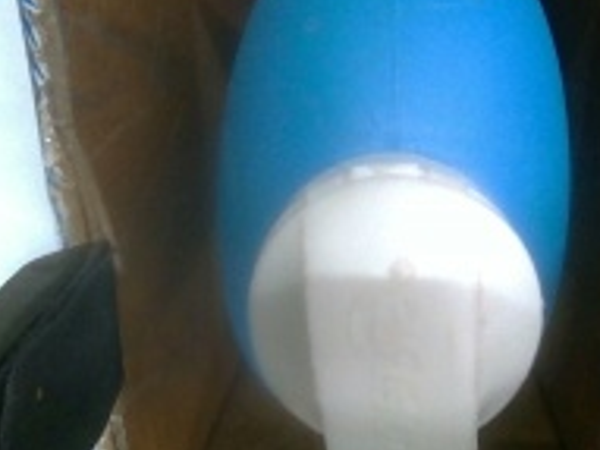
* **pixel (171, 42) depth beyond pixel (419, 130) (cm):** 5.9
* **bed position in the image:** not in frame
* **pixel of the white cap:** (397, 319)
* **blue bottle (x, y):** (394, 95)
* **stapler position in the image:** can't see any stapler
